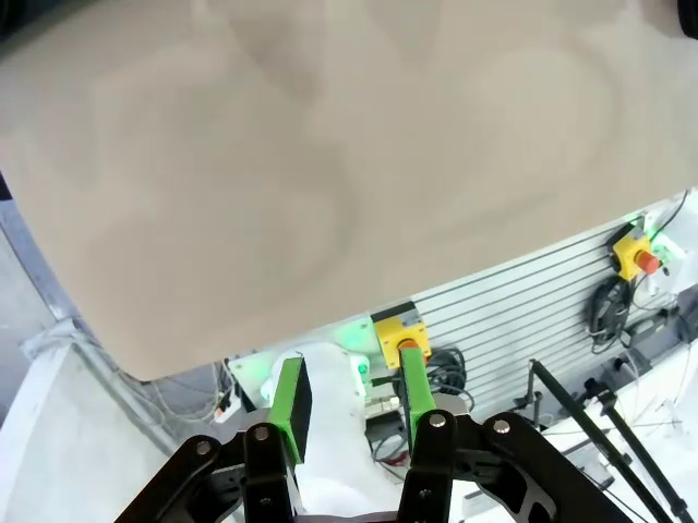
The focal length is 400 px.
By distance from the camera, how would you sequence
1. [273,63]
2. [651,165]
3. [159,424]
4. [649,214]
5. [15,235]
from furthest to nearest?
[159,424]
[15,235]
[649,214]
[651,165]
[273,63]

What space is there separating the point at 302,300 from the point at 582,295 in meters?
0.599

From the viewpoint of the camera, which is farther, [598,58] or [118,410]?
[118,410]

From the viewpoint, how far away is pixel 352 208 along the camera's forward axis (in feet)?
1.253

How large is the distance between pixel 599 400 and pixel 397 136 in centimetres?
85.5

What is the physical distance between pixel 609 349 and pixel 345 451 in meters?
0.718

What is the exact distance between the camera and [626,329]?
0.796 metres

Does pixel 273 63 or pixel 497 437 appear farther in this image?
pixel 273 63

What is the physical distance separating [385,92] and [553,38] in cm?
19.7

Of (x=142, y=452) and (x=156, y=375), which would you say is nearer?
(x=156, y=375)

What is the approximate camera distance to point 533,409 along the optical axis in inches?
31.27

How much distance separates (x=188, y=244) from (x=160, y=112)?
13.1cm

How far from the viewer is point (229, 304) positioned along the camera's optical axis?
1.340 feet

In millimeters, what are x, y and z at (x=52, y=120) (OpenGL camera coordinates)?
(-274, 136, -273)

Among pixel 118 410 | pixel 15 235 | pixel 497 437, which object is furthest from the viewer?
pixel 118 410

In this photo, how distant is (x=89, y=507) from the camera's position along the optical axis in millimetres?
1082

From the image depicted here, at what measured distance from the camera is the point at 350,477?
1.410ft

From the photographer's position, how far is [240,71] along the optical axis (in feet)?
0.975

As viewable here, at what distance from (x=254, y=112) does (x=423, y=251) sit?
0.224m

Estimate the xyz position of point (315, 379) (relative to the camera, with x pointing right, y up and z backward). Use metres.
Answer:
(-0.051, -0.166, -0.571)

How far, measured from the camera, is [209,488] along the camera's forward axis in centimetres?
9.1

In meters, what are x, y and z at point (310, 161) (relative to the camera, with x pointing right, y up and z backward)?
(-0.036, 0.097, -0.351)

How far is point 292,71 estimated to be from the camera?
12.06 inches
